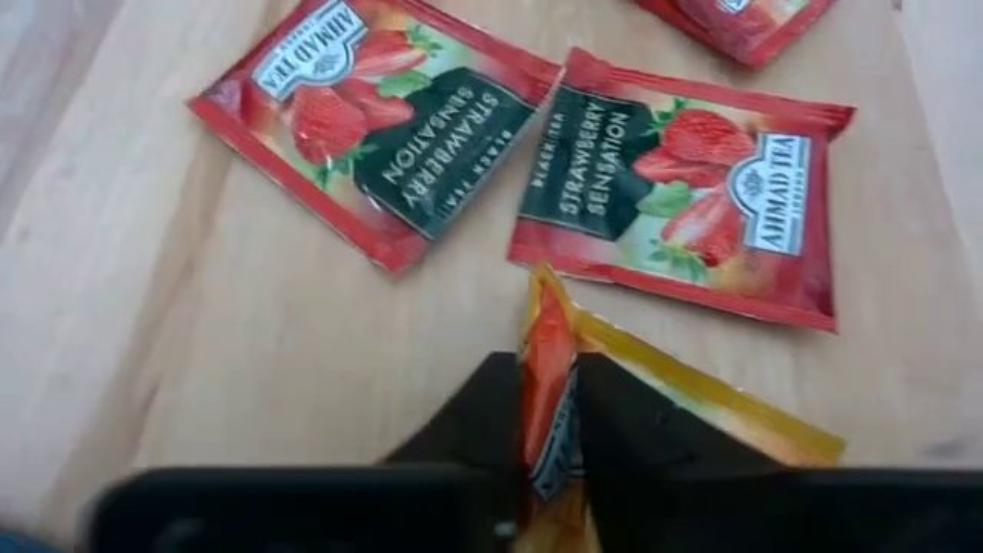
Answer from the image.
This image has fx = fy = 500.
The span of the dark green label at (585, 191) from edge to edge is 22mm.
In camera coordinates, the dark green label at (585, 191) has a depth of 103mm.
The red sachet at (673, 208) appears at a camera distance of 102mm.
The width across the red sachet at (673, 208) works out to 60mm.
The red sachet at (673, 208) lies at a distance from the dark green label at (585, 191) of about 18mm.
